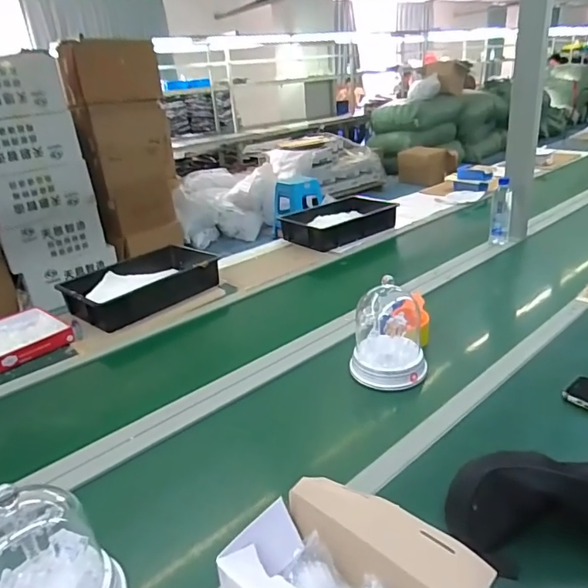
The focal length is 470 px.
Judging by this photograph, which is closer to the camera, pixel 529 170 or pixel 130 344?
pixel 130 344

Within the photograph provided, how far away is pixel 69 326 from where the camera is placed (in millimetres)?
1222

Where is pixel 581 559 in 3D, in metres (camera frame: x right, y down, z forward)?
(0.341, 0.314, 0.564)

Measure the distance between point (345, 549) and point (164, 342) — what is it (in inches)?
36.70

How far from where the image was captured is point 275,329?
157.3 centimetres

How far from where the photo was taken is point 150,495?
2.714 ft

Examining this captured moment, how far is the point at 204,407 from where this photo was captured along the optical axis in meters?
0.908

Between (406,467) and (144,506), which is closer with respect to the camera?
(406,467)

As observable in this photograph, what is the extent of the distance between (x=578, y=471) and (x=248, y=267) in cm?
119.4

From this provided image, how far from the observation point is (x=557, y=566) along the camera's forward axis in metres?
0.564

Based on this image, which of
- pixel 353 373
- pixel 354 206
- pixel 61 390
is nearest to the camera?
pixel 353 373

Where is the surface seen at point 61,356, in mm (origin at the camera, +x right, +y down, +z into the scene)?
(-582, 157, 1174)

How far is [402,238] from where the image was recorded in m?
1.831

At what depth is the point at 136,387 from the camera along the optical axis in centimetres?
130.2

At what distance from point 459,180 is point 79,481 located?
2.039 m

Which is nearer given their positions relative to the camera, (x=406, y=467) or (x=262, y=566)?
(x=262, y=566)

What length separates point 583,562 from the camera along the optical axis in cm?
56.2

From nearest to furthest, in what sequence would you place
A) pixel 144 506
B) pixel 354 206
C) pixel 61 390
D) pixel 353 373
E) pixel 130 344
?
1. pixel 144 506
2. pixel 353 373
3. pixel 61 390
4. pixel 130 344
5. pixel 354 206

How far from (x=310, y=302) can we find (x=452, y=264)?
1.549 feet

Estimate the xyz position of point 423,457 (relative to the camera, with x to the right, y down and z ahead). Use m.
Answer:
(0.205, 0.259, 0.750)

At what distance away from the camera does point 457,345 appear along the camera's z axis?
1.533 m

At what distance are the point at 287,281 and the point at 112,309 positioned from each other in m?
0.547

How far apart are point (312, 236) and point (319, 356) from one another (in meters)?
0.765
